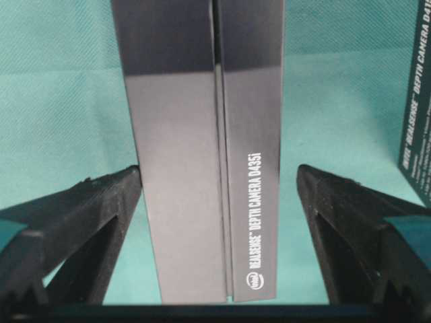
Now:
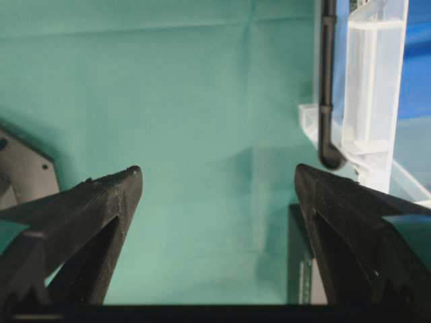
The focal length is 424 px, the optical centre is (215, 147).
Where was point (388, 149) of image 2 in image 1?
out of view
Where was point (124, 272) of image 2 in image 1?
out of view
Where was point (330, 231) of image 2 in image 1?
on the gripper
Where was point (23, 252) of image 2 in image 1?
on the gripper
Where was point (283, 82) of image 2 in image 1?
out of view
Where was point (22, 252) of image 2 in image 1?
on the gripper
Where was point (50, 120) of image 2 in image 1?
out of view
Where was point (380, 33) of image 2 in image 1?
out of view
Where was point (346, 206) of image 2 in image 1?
on the gripper
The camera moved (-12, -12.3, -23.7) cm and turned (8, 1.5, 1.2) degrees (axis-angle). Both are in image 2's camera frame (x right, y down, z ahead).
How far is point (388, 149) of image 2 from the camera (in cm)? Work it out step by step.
Same point in image 1: out of view, so can't triangulate
Estimated depth ≈ 24.6 cm
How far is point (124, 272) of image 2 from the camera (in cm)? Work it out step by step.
Same point in image 1: out of view, so can't triangulate
Estimated depth ≈ 45.4 cm
